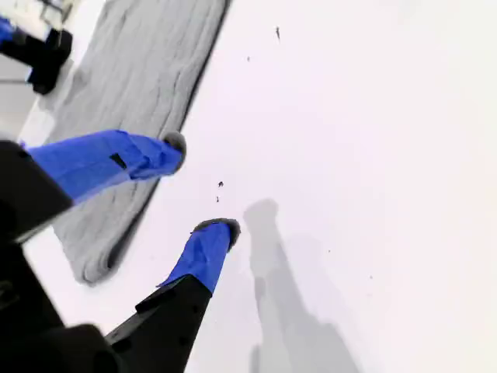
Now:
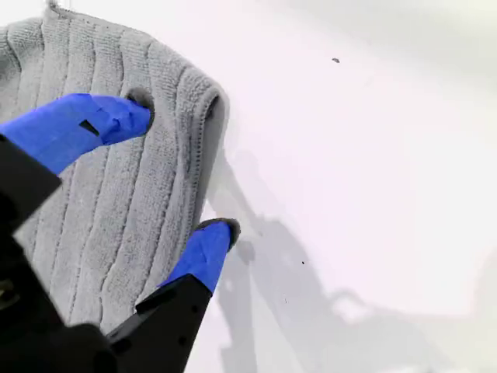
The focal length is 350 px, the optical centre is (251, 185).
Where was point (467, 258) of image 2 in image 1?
out of view
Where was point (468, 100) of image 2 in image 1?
out of view
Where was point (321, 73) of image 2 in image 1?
out of view
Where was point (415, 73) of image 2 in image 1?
out of view
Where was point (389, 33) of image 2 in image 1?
out of view
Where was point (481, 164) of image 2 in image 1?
out of view
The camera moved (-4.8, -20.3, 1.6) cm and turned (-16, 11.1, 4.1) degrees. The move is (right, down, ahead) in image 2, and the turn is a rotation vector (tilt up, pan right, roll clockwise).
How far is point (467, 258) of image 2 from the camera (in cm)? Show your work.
Match in image 1: out of view, so can't triangulate
Estimated depth ~ 12.7 cm
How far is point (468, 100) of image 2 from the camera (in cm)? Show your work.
Match in image 1: out of view, so can't triangulate
Estimated depth ~ 12.7 cm
